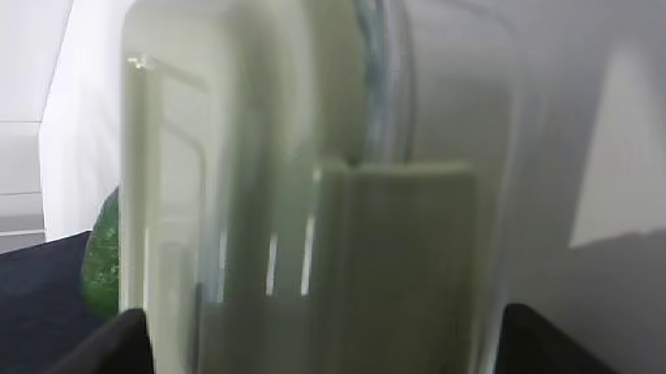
> Please report the up or down distance, in the wrist camera image, between the gripper's pointing line and the lunch box at [299, 254]. Answer in a sentence.
Jog 3.1 centimeters up.
> lateral delta fingertips to the lunch box at [299, 254]
Answer in a sentence.
That's 0.3 centimeters to the left.
